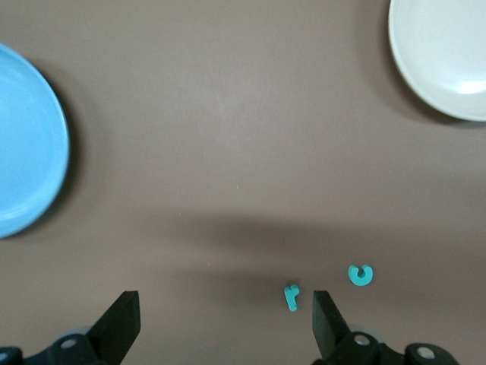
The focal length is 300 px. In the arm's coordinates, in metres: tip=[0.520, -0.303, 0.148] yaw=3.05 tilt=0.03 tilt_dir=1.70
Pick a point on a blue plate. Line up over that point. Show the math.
Blue plate: at (34, 136)
Going straight down, the gripper lands at: (234, 225)
Offset right in the picture ≈ -0.207 m
Offset up in the picture ≈ 0.100 m
Picture right, in the arm's axes = (cos(yaw), sin(yaw)) = (cos(3.05), sin(3.05)) = (-0.996, 0.091)
Picture up, in the arm's axes = (-sin(yaw), cos(yaw)) = (-0.091, -0.996)
Move = offset right × picture right + offset up × picture up = -0.207 × (-0.996, 0.091) + 0.100 × (-0.091, -0.996) = (0.197, -0.118) m
New position = tip + move = (0.520, -0.303) + (0.197, -0.118) = (0.717, -0.421) m
Distance to move = √(0.197² + (-0.118)²) = 0.230 m
Lined up already (within 0.02 m)? 0.230 ≥ 0.02, so no
